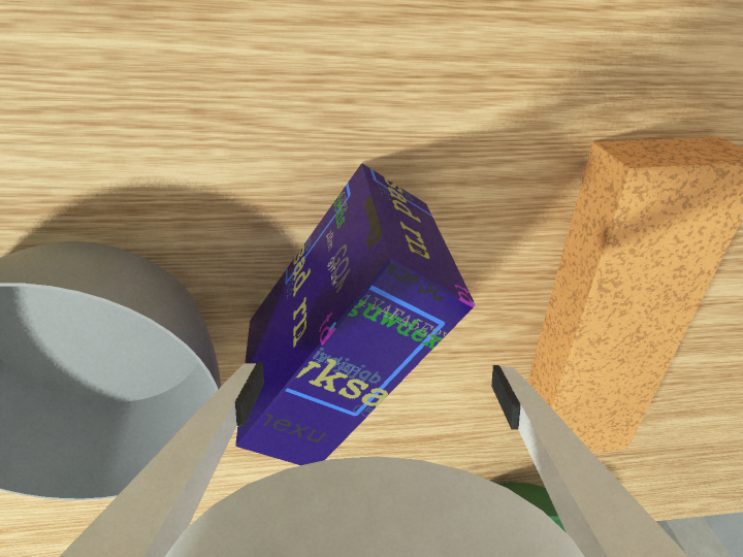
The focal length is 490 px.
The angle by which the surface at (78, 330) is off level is 0 degrees.
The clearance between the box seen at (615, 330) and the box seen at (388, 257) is 0.07 m.
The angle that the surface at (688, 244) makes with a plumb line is 90 degrees.
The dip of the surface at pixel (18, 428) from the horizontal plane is 73 degrees.
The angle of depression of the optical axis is 54 degrees.
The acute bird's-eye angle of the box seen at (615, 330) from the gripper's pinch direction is 90 degrees.
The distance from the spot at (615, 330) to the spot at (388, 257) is 0.14 m.
